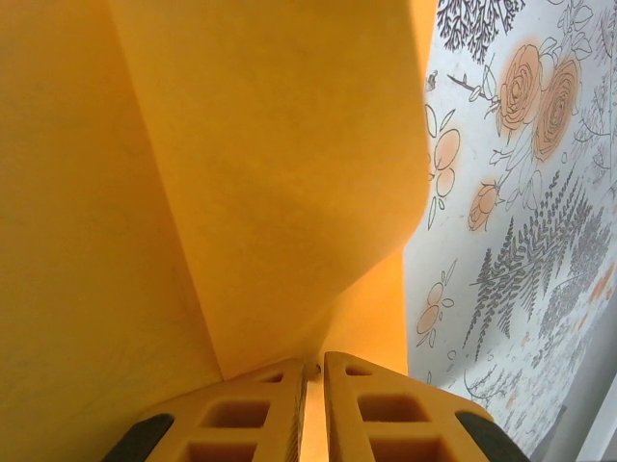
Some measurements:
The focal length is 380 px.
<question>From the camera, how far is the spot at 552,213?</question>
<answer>0.193 meters</answer>
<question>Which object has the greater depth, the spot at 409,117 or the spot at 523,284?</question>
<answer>the spot at 523,284</answer>
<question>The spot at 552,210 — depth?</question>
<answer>0.192 meters</answer>
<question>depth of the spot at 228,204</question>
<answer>0.061 meters</answer>
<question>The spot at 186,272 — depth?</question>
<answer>0.062 meters</answer>
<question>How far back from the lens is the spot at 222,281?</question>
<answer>0.066 meters</answer>
